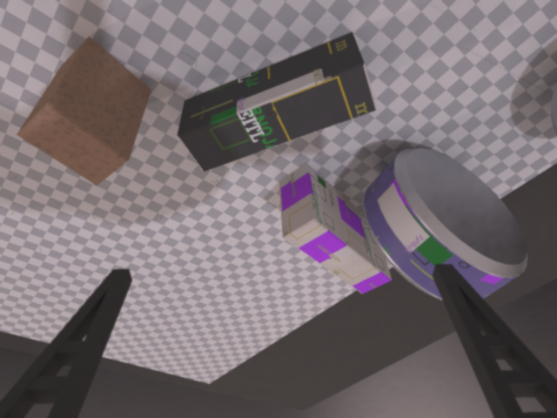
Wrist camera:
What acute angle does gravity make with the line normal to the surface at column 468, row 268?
16 degrees
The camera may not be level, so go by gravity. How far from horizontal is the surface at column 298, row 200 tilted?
90 degrees
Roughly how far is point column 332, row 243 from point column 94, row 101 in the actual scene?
13.6 cm
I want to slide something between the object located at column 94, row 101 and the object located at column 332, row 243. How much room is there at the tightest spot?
9.0 cm
